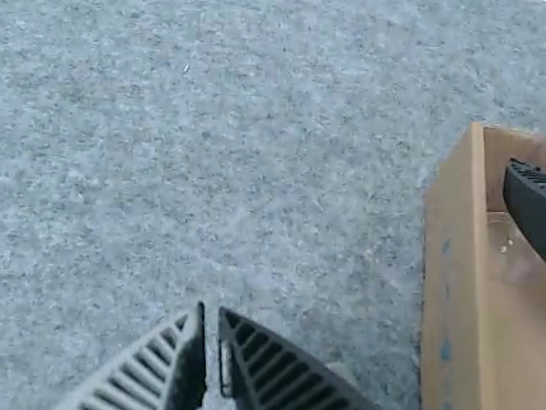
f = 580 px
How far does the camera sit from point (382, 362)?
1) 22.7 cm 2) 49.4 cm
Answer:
1) 22.7 cm
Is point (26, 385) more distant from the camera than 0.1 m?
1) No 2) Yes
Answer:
2) Yes
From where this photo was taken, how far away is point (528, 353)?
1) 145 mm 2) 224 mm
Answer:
2) 224 mm
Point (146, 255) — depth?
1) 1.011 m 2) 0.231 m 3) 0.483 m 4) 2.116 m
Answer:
2) 0.231 m
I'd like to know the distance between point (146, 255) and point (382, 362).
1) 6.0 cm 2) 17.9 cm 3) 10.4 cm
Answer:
3) 10.4 cm
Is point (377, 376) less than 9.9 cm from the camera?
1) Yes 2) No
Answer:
2) No
